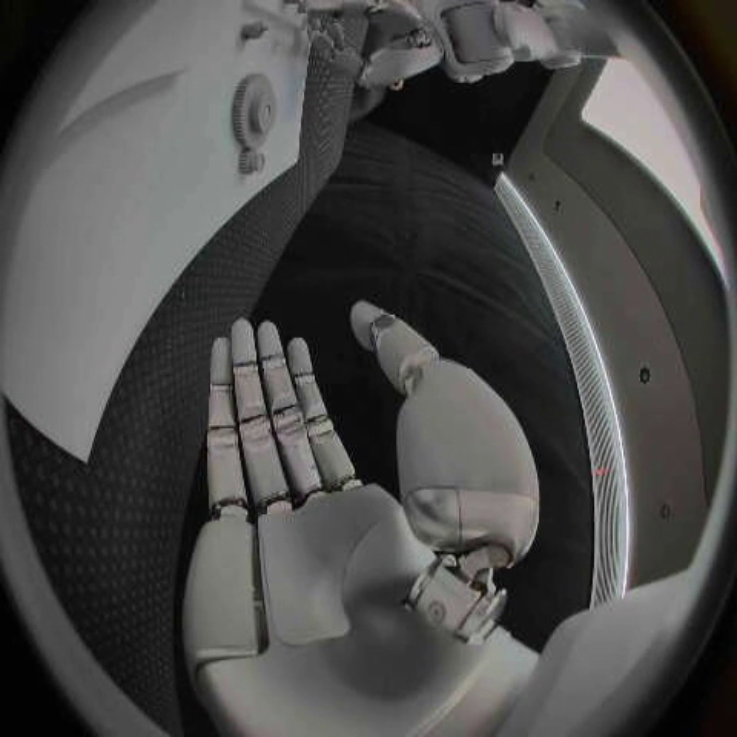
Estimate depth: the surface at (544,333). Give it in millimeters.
1070 millimeters
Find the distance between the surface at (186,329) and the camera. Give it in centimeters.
14.7 centimeters
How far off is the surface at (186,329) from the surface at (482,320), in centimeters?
111.8 centimeters
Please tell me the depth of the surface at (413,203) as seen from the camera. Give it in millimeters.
1262 millimeters
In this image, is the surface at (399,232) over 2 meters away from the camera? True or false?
False
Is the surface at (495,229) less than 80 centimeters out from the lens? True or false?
False
